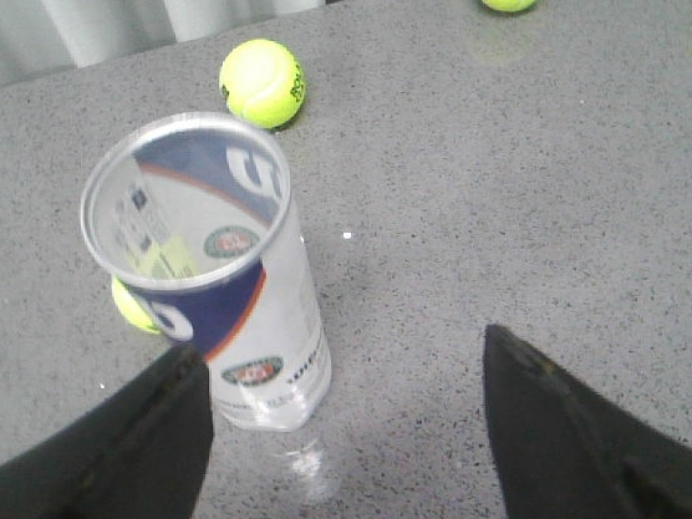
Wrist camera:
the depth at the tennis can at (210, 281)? 0.203m
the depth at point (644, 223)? 0.440m
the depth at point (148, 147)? 0.232m
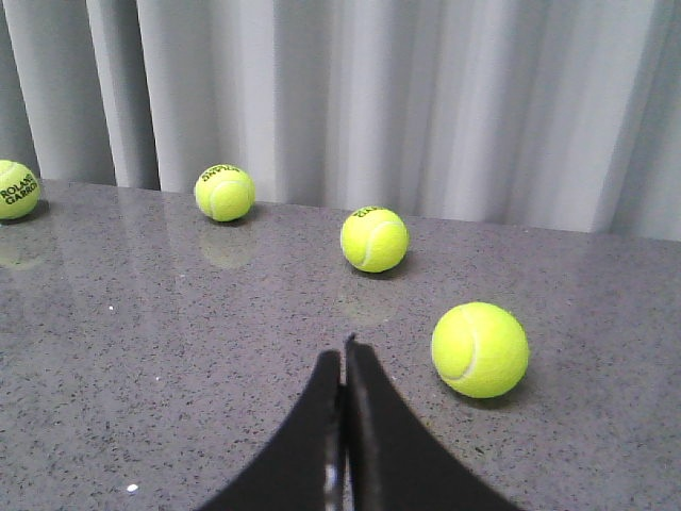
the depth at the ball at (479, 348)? 0.350m
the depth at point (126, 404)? 0.364m
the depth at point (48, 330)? 0.433m
